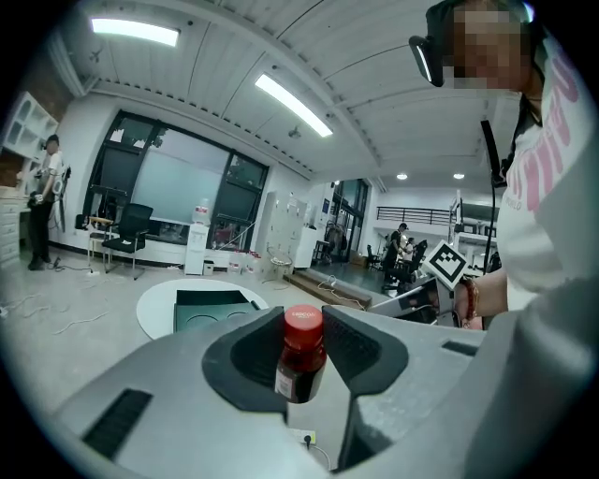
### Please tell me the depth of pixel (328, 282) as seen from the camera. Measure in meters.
2.86 m

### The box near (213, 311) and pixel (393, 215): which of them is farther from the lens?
pixel (393, 215)

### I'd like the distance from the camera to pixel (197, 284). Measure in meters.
0.57 m

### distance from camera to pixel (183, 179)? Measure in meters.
2.14 m

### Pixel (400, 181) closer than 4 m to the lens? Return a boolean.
false

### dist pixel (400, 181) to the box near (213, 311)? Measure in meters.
7.76 m

